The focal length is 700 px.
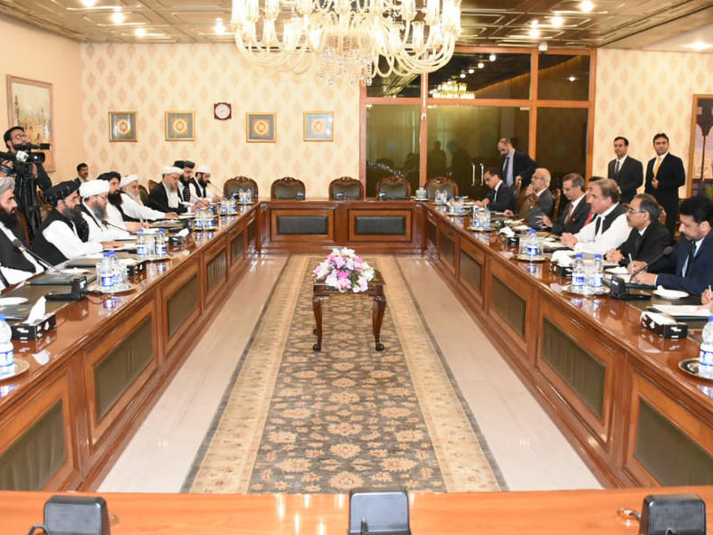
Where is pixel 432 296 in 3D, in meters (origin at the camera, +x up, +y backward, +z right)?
(-0.29, -6.99, 0.76)

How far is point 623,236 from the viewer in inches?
204

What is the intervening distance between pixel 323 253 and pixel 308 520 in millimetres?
8060

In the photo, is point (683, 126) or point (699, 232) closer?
point (699, 232)

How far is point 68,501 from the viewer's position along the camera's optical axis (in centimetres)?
118

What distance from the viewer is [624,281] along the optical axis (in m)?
3.64

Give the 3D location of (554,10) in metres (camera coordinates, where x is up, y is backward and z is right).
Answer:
(3.06, -8.34, 2.35)

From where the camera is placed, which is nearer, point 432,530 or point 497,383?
point 432,530

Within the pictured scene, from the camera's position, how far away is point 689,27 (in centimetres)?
935

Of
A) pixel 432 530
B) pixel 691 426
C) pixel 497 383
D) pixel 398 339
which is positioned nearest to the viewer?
pixel 432 530

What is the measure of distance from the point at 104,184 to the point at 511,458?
4.15 meters

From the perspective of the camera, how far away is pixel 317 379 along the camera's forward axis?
4.55 meters

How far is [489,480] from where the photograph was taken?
3208mm

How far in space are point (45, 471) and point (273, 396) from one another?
6.15 feet

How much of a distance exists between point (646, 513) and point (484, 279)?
15.0 feet

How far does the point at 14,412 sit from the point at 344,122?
9705 millimetres

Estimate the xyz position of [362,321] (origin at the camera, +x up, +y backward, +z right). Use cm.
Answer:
(-47, -603, 5)

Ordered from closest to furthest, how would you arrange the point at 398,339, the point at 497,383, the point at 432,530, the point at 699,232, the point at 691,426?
the point at 432,530 → the point at 691,426 → the point at 699,232 → the point at 497,383 → the point at 398,339

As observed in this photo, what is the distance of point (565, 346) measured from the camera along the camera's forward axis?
3.74m

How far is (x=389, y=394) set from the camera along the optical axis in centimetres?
430

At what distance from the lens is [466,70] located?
37.5 feet

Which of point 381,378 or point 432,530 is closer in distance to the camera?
point 432,530

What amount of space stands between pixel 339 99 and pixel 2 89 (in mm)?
5029
